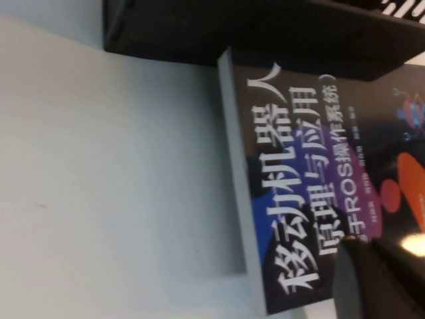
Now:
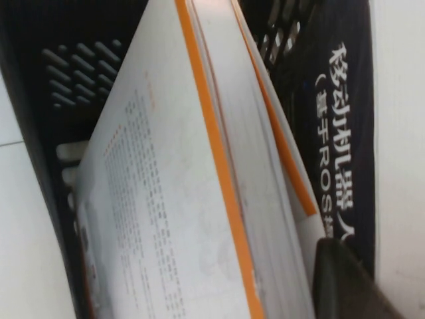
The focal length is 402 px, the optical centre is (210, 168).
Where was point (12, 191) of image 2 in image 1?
out of view
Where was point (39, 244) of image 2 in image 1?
out of view
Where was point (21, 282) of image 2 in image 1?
out of view
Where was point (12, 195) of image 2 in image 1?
out of view
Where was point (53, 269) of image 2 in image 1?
out of view
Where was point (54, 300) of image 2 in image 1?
out of view
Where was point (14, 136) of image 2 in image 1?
out of view
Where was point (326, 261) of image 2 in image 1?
on the gripper
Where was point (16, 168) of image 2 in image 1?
out of view
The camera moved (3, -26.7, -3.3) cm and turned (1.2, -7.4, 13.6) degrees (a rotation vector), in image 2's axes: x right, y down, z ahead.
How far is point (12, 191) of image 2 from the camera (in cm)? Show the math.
Same point in image 1: out of view, so can't triangulate
Depth ≈ 37.8 cm
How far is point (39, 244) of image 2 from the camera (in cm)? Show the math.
Same point in image 1: out of view, so can't triangulate
Depth ≈ 37.0 cm
